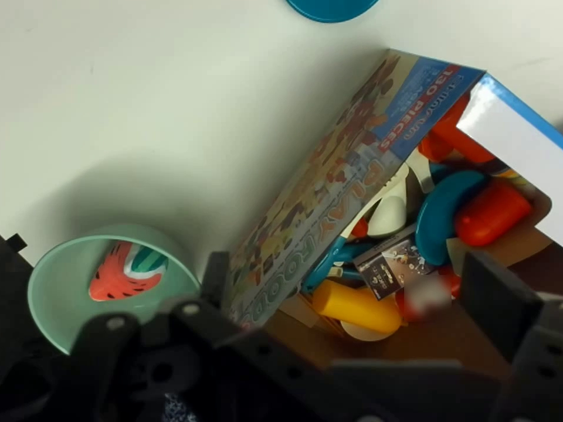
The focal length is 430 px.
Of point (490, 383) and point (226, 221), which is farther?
point (226, 221)

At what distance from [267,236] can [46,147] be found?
235 mm

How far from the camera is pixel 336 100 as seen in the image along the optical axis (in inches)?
15.95

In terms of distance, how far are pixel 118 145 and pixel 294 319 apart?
0.873ft

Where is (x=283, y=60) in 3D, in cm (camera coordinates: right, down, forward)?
(0.1, -13.5, 38.5)

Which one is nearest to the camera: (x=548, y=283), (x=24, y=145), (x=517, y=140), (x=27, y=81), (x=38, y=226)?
(x=517, y=140)

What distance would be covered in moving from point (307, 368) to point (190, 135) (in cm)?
35.5

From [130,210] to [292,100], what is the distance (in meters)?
0.204

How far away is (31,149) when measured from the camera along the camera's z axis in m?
0.411

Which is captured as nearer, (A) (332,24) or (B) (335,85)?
(A) (332,24)

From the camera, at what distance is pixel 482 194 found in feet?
1.368

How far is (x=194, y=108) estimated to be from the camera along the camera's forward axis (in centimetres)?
40.1

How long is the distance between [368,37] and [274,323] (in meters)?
0.299

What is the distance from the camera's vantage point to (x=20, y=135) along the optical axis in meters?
0.404

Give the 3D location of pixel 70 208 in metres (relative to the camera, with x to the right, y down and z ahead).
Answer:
(-0.223, -0.002, 0.444)

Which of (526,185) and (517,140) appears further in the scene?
(526,185)

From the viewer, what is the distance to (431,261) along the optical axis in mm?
436

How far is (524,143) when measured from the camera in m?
0.256

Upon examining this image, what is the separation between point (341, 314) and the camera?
441mm

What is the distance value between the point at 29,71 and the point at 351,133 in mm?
291

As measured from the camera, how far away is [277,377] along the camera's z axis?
0.084 meters

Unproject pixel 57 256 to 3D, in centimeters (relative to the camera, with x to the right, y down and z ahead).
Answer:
(-20.4, 4.1, 38.2)

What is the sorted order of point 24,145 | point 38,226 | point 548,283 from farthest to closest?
1. point 38,226
2. point 24,145
3. point 548,283
